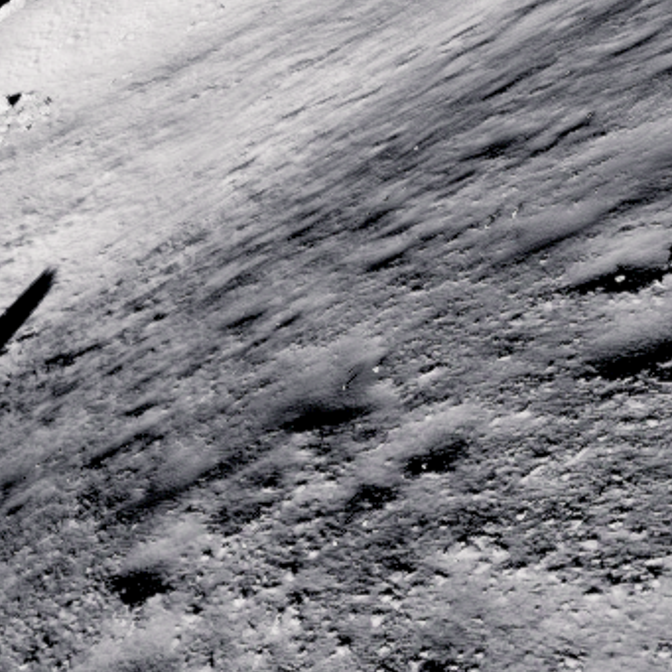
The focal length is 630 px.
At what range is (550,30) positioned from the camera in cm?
1384

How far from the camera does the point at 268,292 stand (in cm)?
949

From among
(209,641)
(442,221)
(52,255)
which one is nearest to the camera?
(209,641)

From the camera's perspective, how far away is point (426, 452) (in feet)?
13.5

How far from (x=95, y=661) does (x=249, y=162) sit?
850 inches

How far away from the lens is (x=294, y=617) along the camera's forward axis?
11.0 ft

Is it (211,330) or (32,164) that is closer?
(211,330)

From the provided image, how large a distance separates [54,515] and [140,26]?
63981 millimetres

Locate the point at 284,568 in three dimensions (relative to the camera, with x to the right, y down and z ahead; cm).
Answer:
(-33, 146, 376)

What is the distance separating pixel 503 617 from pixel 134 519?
3576 millimetres

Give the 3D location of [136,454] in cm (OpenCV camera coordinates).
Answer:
(-226, 135, 681)

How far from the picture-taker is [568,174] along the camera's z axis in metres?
7.22

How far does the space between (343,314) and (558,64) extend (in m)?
6.91

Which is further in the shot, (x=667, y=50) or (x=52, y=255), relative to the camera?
(x=52, y=255)

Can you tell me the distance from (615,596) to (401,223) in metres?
6.76

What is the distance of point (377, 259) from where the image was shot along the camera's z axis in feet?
26.5

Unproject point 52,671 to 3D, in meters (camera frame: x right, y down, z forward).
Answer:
(-1.98, 2.33, 3.94)

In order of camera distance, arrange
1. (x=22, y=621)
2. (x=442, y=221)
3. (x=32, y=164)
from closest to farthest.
(x=22, y=621), (x=442, y=221), (x=32, y=164)

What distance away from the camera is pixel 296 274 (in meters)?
9.44

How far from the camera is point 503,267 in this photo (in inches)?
234

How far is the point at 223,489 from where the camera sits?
4918 mm

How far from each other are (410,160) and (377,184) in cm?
68

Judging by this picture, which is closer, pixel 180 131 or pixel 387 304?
pixel 387 304
